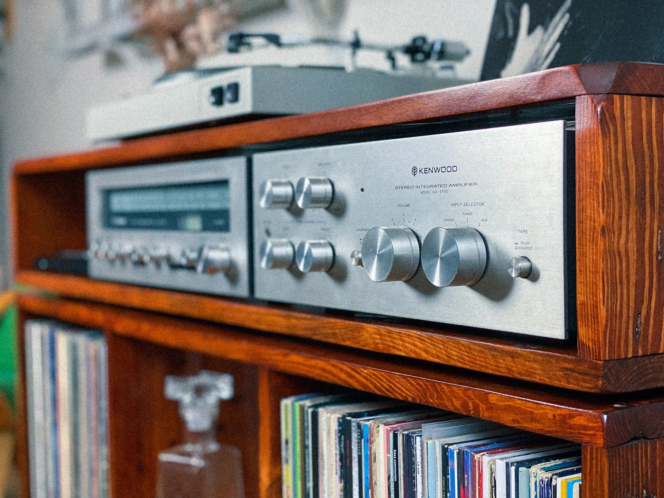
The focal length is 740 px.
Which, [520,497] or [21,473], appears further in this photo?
[21,473]

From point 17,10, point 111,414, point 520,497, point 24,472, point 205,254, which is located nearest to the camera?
point 520,497

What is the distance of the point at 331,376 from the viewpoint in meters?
0.69

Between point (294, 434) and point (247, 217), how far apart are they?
246 mm

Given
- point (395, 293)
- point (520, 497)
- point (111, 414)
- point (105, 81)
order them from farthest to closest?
point (105, 81) → point (111, 414) → point (395, 293) → point (520, 497)

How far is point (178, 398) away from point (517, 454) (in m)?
0.68

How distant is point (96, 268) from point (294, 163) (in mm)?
547

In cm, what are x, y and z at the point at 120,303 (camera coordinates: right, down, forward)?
(-30, 8, 106)

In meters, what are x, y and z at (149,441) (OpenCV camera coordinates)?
(-0.28, 0.29, 1.12)

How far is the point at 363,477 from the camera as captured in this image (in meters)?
0.67

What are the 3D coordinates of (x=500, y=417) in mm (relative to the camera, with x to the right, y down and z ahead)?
(121, 121, 532)

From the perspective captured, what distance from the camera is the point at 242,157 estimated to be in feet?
2.76

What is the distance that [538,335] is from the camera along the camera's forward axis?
52 centimetres

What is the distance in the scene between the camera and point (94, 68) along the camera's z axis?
8.01 ft

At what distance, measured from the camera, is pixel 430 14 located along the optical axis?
1.28 m

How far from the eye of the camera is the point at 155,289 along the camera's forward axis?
1.02m

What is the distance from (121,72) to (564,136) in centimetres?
202

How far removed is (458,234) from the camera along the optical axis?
55 centimetres

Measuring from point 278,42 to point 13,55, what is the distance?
2.58m

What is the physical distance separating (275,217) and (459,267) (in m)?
0.29

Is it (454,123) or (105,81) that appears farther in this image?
(105,81)

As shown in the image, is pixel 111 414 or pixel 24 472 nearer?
pixel 111 414

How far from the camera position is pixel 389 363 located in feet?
2.17
